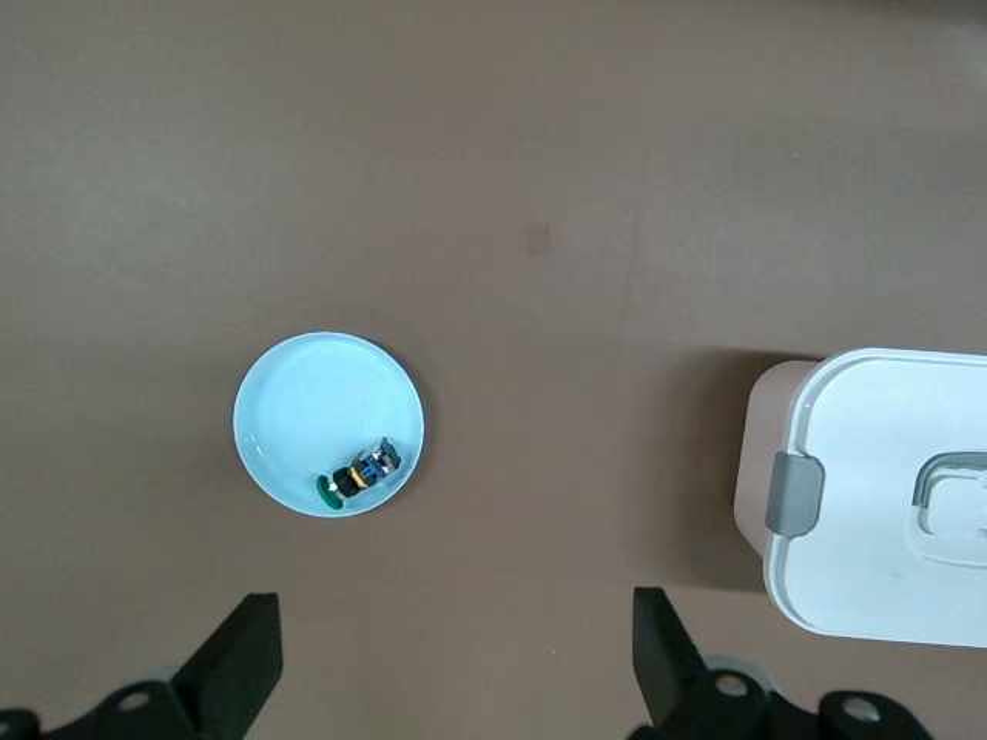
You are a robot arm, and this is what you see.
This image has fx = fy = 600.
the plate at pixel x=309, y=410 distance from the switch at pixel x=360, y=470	83 millimetres
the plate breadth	187 millimetres
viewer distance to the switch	569 millimetres
